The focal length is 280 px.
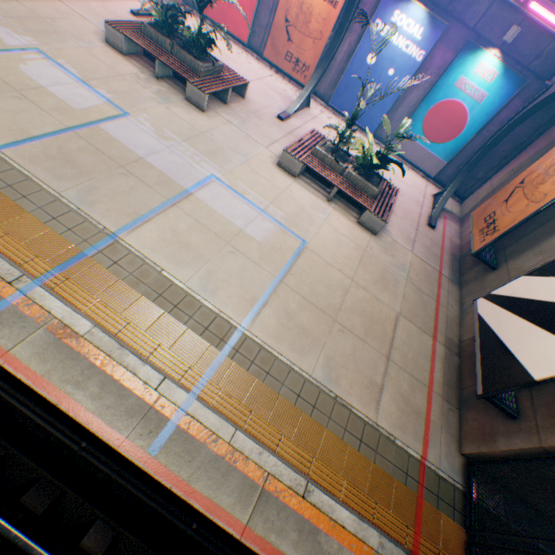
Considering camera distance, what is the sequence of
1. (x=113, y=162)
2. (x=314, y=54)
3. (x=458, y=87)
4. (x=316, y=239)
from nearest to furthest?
(x=113, y=162)
(x=316, y=239)
(x=458, y=87)
(x=314, y=54)

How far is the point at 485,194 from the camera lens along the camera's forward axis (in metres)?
11.9

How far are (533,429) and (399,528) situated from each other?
2835 mm

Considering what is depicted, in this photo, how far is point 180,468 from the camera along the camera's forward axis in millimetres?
3816

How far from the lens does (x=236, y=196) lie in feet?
24.2

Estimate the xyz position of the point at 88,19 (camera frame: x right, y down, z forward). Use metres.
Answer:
(-6.45, -8.82, 9.49)

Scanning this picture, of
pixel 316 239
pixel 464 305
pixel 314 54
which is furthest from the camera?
pixel 314 54

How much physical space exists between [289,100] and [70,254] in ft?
37.8

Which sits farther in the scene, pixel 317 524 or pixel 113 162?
pixel 113 162

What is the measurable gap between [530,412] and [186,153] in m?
9.44

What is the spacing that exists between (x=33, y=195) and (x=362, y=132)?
522 inches

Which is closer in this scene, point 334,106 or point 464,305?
point 464,305

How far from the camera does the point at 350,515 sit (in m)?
4.30

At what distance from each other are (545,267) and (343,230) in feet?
15.1

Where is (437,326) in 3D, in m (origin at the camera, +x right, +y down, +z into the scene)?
(4.41, 1.35, 7.66)

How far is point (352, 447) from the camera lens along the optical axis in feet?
16.0

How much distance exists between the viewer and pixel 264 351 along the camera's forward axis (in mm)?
5258

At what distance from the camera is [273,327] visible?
5594mm

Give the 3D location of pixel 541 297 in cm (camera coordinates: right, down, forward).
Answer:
(495, 37, 520)

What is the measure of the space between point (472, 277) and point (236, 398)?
850cm

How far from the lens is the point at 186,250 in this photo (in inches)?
229

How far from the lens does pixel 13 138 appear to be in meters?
5.67

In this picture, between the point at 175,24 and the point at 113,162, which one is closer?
the point at 113,162
